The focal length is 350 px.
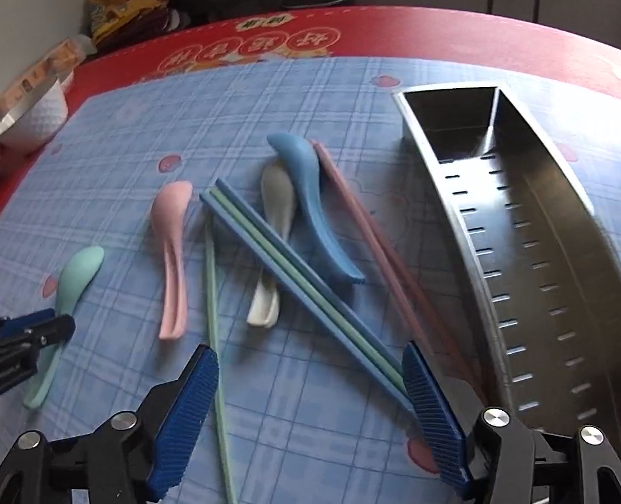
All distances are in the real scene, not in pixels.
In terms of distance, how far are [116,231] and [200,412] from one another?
229 millimetres

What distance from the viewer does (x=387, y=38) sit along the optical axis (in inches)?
14.70

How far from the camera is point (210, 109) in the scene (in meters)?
0.342

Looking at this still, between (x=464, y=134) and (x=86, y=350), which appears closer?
(x=86, y=350)

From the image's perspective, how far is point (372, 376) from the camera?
0.545 feet

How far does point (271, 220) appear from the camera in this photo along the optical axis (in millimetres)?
228

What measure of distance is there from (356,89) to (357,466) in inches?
12.30

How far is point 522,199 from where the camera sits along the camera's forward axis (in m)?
0.210

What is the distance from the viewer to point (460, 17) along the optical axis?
0.398m

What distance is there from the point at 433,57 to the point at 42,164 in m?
0.540

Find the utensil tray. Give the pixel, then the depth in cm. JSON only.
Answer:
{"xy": [557, 253], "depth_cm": 18.3}

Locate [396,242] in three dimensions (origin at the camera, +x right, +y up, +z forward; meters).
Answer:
(0.053, 0.006, 0.212)

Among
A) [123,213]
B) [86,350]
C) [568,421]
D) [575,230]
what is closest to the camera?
[568,421]

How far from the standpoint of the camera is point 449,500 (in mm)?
127

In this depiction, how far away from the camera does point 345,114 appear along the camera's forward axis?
29.2 centimetres

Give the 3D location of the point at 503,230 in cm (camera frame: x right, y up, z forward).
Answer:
(12.4, 1.5, 20.1)

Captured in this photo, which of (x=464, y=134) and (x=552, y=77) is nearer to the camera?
(x=464, y=134)

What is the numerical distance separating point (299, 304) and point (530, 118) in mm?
205
